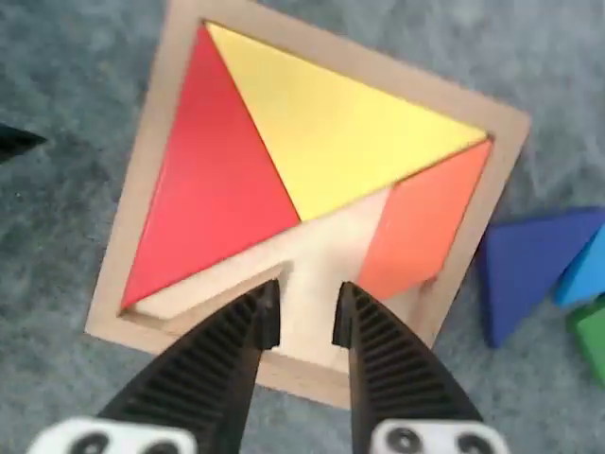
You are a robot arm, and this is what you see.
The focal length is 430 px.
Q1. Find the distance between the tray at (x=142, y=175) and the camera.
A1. 14.1 cm from the camera.

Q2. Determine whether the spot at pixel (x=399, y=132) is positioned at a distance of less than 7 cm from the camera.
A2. Nope.

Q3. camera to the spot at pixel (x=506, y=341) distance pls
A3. Roughly 17.3 cm.

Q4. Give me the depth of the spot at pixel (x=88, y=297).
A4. Estimated at 15.7 cm.

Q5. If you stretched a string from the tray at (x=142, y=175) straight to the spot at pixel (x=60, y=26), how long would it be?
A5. That's roughly 5.4 cm.

